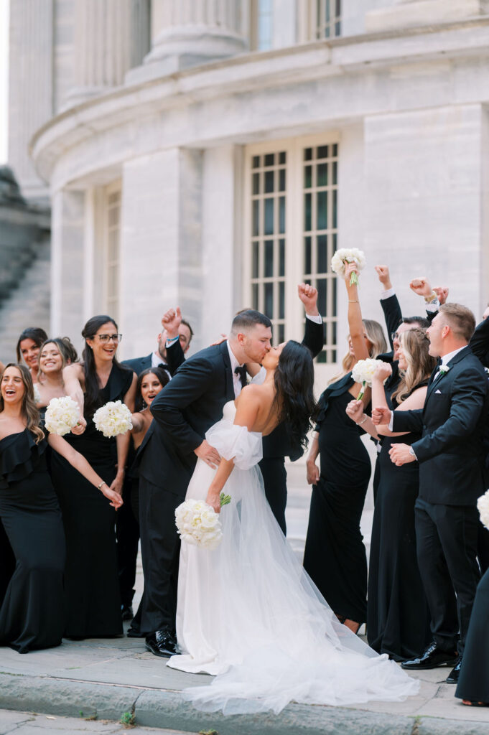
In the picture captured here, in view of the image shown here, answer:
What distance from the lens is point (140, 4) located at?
52.6 ft

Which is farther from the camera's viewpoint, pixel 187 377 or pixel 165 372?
pixel 165 372

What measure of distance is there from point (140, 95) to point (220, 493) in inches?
336

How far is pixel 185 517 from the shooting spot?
5.60m

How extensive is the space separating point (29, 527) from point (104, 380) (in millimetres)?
1200

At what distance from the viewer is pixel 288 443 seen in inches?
249

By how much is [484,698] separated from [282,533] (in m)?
1.61

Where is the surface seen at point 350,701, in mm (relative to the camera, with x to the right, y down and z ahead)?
(503, 1583, 4832)

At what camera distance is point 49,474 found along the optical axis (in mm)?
6641

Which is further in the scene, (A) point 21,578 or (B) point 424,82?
(B) point 424,82

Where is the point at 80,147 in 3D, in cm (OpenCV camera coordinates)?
(-240, -323, 1495)

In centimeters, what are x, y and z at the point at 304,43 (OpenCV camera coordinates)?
(67, -367, 1155)

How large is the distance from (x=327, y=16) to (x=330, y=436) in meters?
9.35

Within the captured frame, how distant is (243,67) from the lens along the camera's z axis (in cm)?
1211

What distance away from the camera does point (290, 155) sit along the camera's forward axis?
12781 mm

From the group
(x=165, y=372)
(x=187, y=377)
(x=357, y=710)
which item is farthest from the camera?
(x=165, y=372)

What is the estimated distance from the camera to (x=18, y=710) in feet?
17.3

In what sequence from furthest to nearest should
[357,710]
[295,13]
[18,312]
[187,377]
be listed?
[18,312]
[295,13]
[187,377]
[357,710]

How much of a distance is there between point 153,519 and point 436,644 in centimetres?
183

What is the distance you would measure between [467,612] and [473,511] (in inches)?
20.6

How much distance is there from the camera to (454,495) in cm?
532

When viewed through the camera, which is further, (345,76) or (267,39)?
(267,39)

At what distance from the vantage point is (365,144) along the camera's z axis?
11.6m
